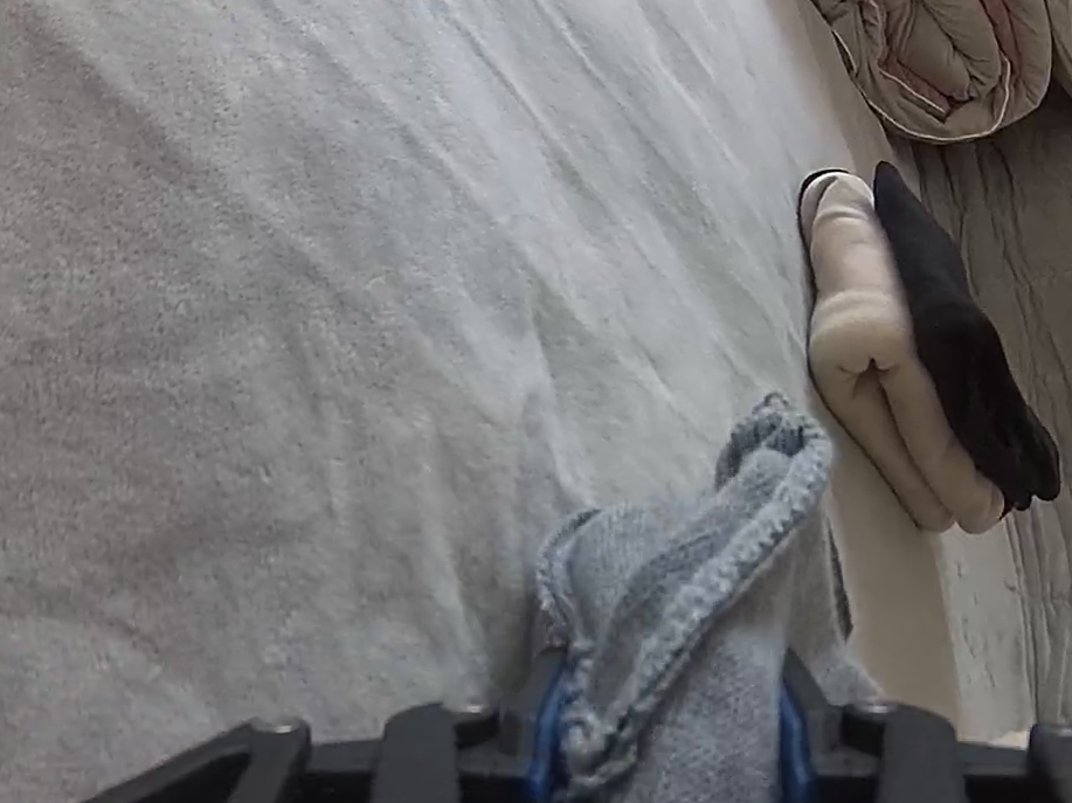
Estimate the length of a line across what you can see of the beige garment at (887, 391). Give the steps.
True span ≈ 21.3 cm
Endpoints: (803, 195), (946, 527)
Span in pixels = √((946 - 803)² + (527 - 195)²) = 361 px
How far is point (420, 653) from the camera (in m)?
0.139
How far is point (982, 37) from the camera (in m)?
0.895
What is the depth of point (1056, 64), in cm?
95.4
